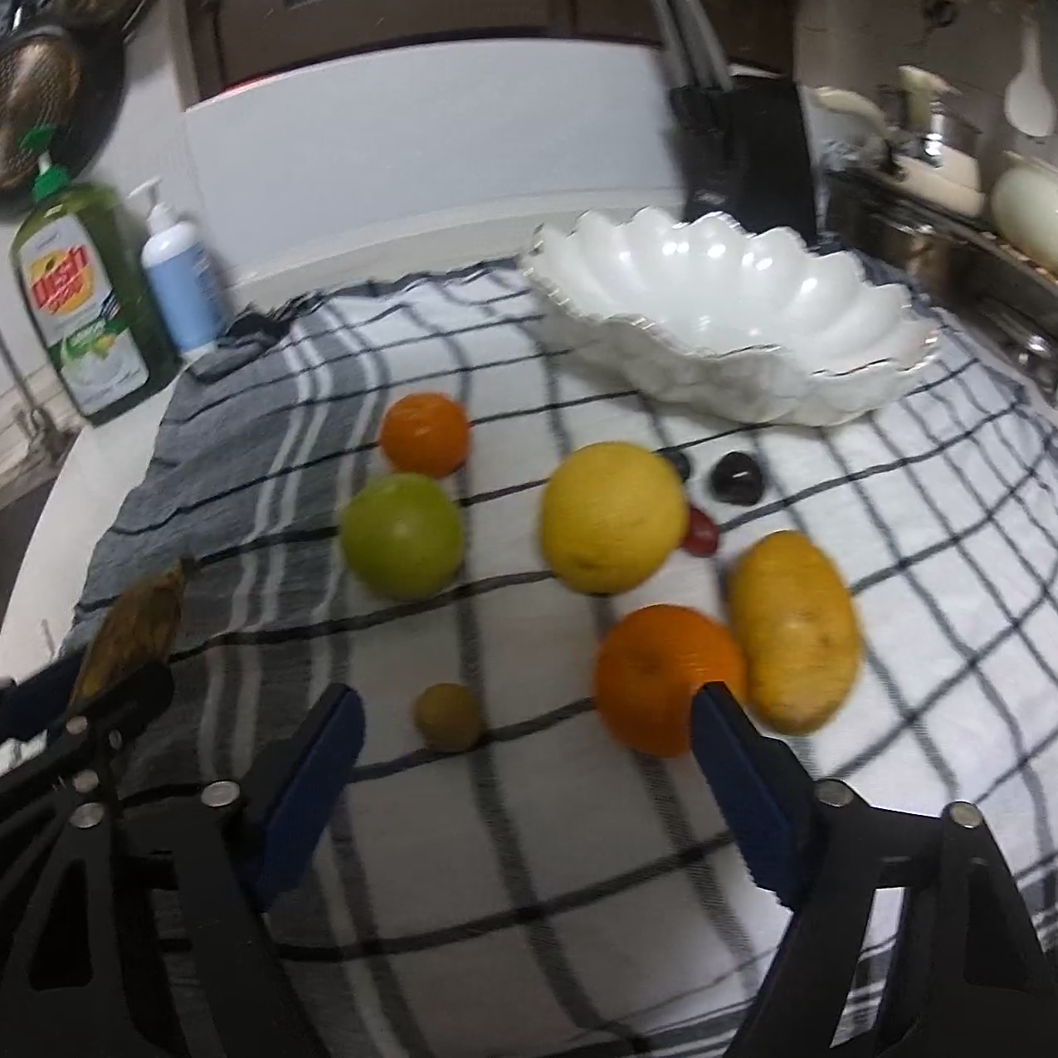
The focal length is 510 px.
<question>From the viewpoint of someone standing in front of the camera but facing toward the lens, on which side, left or right, does the green apple located at (400, 533) sit relative to the large yellow citrus located at (614, 516)?</question>
<answer>right</answer>
<question>If a scanner read this picture from top to bottom, which of the large yellow citrus located at (614, 516) or the small kiwi located at (446, 717) would get scanned last?</question>
<answer>the small kiwi</answer>
<question>Using clock directions with 12 straight ahead, is the empty white scalloped bowl located at (724, 310) nearer 9 o'clock or 3 o'clock for someone in front of the camera facing it?</question>
<answer>9 o'clock</answer>
<question>If a slot were cut just big enough for the small kiwi located at (446, 717) to pass through lying flat, could the large yellow citrus located at (614, 516) also pass through it?</question>
<answer>no</answer>
<question>In image pixel coordinates, with x growing rightward, does the yellow mango located at (797, 631) have a larger x value than the green apple located at (400, 533)?</question>
<answer>yes</answer>
<question>Which direction, left or right from the camera's perspective, does the yellow mango located at (797, 631) travel if someone pushes it directly away from the small kiwi located at (446, 717)?</question>
<answer>right</answer>
